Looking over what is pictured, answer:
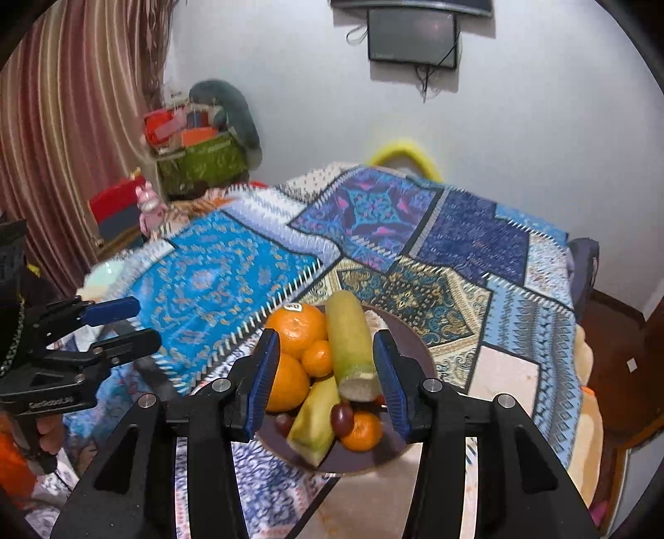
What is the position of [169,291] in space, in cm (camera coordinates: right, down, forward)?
(-22.8, 2.5, 32.7)

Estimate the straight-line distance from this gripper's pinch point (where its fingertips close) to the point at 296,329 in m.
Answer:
0.111

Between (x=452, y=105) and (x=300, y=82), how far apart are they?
0.781m

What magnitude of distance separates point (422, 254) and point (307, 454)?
1.113ft

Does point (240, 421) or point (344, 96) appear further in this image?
point (344, 96)

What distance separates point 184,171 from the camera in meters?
1.239

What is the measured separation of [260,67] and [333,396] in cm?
161.5

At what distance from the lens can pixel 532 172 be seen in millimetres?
849

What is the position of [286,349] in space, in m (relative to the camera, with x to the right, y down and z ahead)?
(-0.036, 0.070, 0.230)

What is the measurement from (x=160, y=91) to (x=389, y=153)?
1.707 metres

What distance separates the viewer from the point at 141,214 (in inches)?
31.03

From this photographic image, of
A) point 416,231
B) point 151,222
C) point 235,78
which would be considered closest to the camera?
point 416,231

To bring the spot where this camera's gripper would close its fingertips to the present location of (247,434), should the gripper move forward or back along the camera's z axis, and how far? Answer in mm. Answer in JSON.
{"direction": "back", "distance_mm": 66}

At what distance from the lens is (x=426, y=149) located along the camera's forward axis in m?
1.067

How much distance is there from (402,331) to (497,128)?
45.00 inches

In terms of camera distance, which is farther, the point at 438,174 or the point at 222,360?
the point at 438,174

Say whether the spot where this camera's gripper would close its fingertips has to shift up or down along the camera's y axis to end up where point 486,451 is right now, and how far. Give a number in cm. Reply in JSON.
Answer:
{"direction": "down", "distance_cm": 1.7}

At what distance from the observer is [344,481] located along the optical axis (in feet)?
0.556

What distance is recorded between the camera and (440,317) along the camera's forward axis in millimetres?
313

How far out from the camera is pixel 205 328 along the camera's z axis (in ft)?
0.977

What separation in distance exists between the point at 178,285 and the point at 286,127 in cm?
130.0

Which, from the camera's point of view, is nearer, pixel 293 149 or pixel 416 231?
pixel 416 231

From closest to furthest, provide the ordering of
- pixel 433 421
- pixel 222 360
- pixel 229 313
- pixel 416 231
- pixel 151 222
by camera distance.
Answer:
1. pixel 433 421
2. pixel 222 360
3. pixel 229 313
4. pixel 416 231
5. pixel 151 222

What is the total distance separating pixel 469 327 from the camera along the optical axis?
0.297 m

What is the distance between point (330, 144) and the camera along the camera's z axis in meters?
1.275

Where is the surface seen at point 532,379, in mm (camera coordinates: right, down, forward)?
(252, 127, 215)

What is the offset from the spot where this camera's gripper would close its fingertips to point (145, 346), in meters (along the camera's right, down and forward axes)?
(-0.117, 0.010, 0.003)
